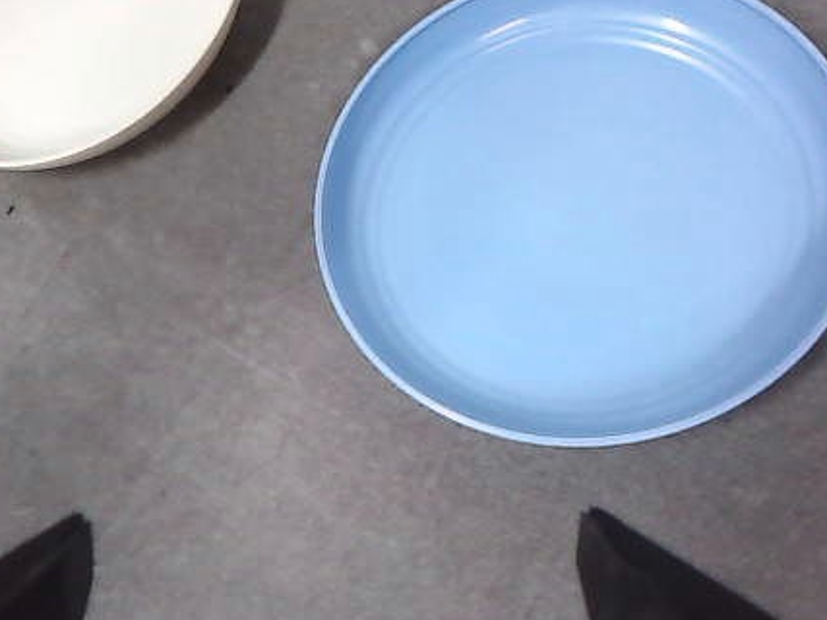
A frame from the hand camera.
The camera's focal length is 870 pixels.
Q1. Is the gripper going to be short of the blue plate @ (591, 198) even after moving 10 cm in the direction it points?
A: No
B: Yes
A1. B

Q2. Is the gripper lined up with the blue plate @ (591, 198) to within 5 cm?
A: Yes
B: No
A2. B

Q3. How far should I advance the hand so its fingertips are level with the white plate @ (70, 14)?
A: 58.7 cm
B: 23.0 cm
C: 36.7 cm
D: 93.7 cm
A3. C

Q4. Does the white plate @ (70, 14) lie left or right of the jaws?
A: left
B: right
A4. A

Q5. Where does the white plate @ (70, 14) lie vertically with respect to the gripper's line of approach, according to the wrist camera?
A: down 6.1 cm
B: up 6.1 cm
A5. B

